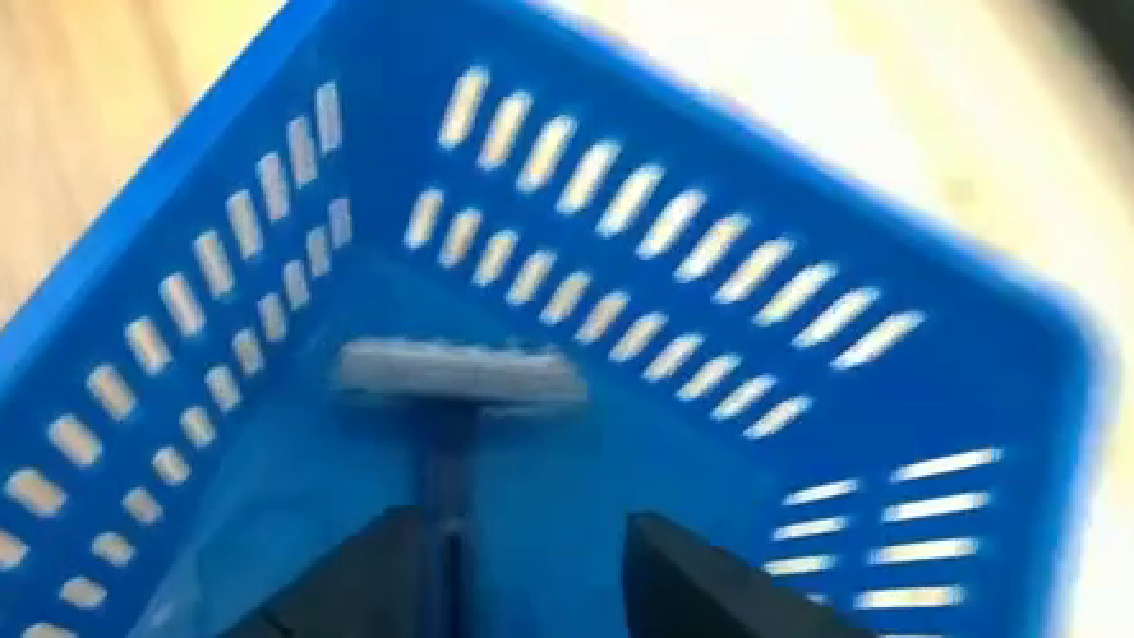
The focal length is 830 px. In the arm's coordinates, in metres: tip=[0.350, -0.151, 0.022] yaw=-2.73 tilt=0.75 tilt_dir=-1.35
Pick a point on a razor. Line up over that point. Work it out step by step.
Razor: pixel (463, 394)
Going straight down, the gripper lands at: (489, 577)
Offset right in the image ≈ -0.006 m
Offset up in the image ≈ 0.029 m
Image right, in the arm's axes = (cos(yaw), sin(yaw)) = (cos(-2.73), sin(-2.73)) = (-0.916, -0.400)
Image up, in the arm's axes = (-sin(yaw), cos(yaw)) = (0.400, -0.916)
Move = offset right × image right + offset up × image up = -0.006 × (-0.916, -0.400) + 0.029 × (0.400, -0.916) = (0.017, -0.024) m
Target = tip + move = (0.350, -0.151) + (0.017, -0.024) = (0.367, -0.175) m
Length of the move = √(0.017² + (-0.024)²) = 0.029 m
Lined up before moving (within 0.02 m)? 0.029 ≥ 0.02, so no
